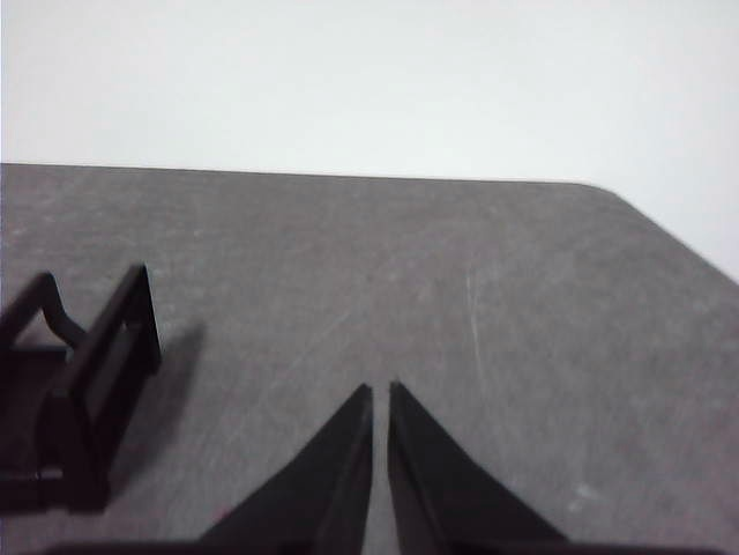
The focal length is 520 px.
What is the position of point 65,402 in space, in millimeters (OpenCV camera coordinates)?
(-134, 54, 223)

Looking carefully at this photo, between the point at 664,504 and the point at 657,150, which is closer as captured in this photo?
the point at 664,504

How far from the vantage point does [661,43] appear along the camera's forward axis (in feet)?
2.227

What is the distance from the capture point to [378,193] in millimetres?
677

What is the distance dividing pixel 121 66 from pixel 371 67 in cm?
30.5

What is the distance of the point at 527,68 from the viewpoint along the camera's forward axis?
2.236 ft

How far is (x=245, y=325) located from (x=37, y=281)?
143 millimetres

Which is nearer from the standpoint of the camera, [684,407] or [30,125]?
[684,407]

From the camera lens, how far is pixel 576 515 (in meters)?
0.278

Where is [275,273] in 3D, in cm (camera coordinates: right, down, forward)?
(-9.4, -0.2, 47.5)

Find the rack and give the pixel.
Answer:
[87,394]

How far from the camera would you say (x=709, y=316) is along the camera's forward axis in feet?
1.542

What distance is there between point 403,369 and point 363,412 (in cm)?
27.2

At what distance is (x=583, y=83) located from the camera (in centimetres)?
69.7

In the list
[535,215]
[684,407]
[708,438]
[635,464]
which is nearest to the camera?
[635,464]

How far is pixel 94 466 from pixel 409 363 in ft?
0.673

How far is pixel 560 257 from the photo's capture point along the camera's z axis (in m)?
0.549

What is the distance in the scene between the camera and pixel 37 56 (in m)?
0.624
